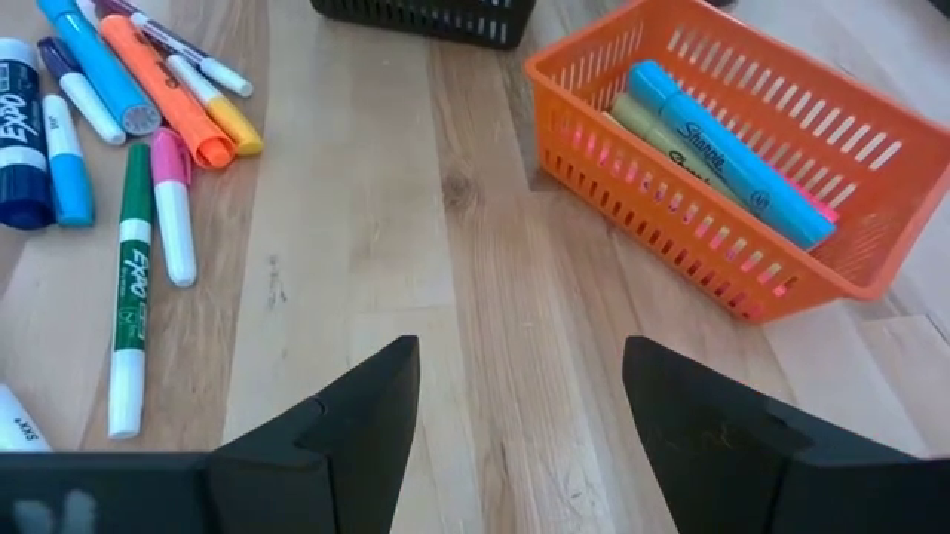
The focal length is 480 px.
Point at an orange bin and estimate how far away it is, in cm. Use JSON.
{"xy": [863, 153], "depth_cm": 21.9}
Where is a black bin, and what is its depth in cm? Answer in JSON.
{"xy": [483, 22], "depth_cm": 28.0}
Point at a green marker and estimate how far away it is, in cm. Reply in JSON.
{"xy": [129, 327], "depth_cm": 17.3}
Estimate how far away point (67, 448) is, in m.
0.160
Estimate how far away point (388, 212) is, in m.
0.223
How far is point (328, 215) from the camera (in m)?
0.220
